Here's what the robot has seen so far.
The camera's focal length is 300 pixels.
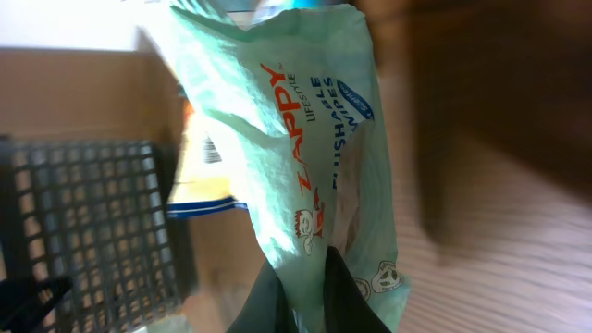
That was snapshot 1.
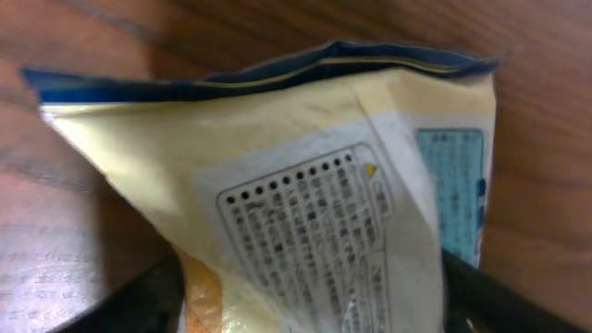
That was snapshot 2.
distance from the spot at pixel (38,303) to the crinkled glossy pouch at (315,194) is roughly nine centimetres
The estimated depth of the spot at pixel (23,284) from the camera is eight centimetres.
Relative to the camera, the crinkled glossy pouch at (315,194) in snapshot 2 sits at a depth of seven centimetres.
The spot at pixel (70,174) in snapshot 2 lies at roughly eight centimetres from the camera.
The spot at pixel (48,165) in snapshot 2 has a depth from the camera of eight centimetres.
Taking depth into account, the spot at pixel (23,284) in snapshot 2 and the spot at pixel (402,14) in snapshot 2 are sixteen centimetres apart.
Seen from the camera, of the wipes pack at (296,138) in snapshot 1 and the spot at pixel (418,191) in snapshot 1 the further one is the spot at pixel (418,191) in snapshot 1.
